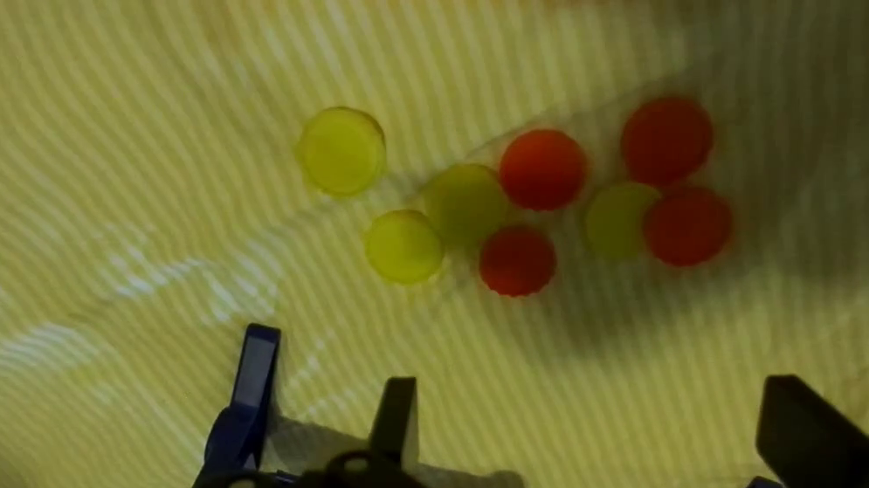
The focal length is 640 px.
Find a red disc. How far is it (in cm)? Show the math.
Pixel: (541, 171)
Edges: (499, 170), (586, 170)
Size in the image = 586 − 499 = 87 px
Real size ≈ 3.2 cm
Depth = focal length × real size ÷ size in the image = 640 × 3.2 ÷ 87 = 23.5 cm
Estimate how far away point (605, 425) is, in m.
0.297
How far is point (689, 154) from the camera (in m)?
0.229
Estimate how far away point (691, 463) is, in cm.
30.3
